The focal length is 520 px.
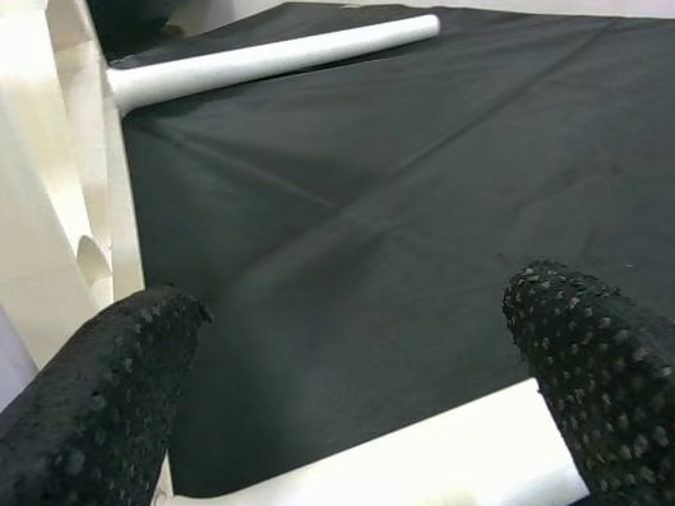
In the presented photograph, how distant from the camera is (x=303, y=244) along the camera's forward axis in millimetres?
309

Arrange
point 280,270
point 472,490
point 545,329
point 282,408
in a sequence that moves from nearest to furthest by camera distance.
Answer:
1. point 545,329
2. point 472,490
3. point 282,408
4. point 280,270

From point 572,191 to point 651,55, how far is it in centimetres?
25.9

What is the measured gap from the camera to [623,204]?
0.960 ft

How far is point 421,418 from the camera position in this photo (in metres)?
0.199

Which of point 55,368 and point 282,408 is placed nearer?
point 55,368

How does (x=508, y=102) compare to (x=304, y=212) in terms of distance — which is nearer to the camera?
(x=304, y=212)

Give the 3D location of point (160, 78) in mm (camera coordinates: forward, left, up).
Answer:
(551, 189, 186)

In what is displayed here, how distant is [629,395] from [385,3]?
851mm

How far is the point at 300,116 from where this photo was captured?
490mm

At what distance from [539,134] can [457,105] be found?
91 mm

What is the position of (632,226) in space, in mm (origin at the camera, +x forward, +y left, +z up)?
(277, -154, 14)

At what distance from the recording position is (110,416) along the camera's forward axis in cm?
6.4

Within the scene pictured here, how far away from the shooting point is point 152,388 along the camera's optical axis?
0.249 feet

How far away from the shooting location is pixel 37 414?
5.9 cm

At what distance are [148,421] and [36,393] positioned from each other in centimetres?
1.7

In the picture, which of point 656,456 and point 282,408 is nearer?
point 656,456

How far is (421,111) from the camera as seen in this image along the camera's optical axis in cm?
45.0

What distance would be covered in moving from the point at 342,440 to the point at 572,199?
199 millimetres

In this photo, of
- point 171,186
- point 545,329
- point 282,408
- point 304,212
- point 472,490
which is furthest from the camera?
point 171,186

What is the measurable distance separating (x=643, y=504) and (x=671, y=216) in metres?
0.257

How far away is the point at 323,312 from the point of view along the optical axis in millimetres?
254

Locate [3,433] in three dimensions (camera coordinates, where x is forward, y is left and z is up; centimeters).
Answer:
(5.8, 3.8, -2.0)
